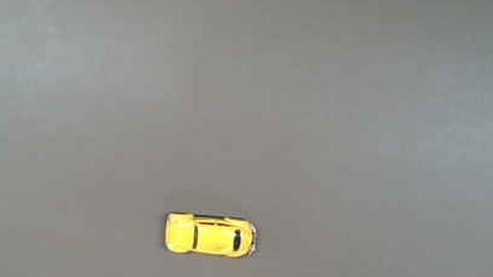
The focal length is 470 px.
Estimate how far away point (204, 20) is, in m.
0.565
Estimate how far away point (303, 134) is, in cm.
57.5
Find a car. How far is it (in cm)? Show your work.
Position in the image: (210, 234)
Edges: (165, 232), (255, 238)
Apparent span = √((255 − 165)² + (238 − 232)²) = 90 px
Real span ≈ 10.9 cm
Depth = focal length × real span ÷ apparent span = 470 × 10.9 ÷ 90 = 56.9 cm
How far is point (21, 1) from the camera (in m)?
0.572
